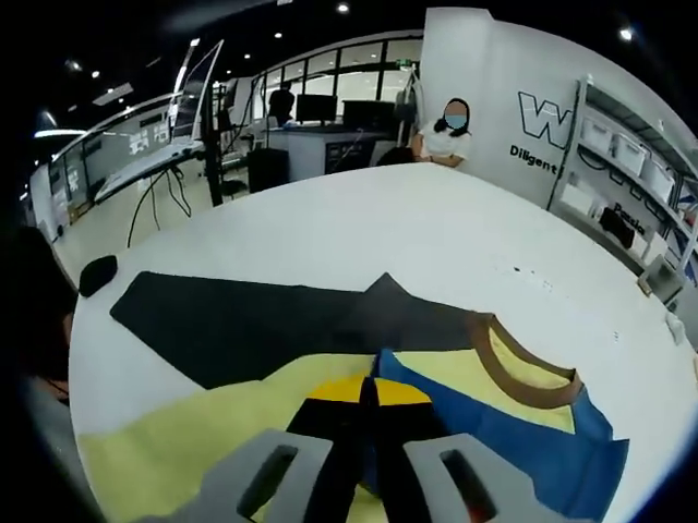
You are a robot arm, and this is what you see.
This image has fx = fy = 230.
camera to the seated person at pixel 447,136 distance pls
150.6 cm

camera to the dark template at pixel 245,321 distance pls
18.4 cm

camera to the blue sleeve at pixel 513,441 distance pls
10.4 cm

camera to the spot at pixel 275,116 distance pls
269.3 cm

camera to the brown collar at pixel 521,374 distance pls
15.2 cm

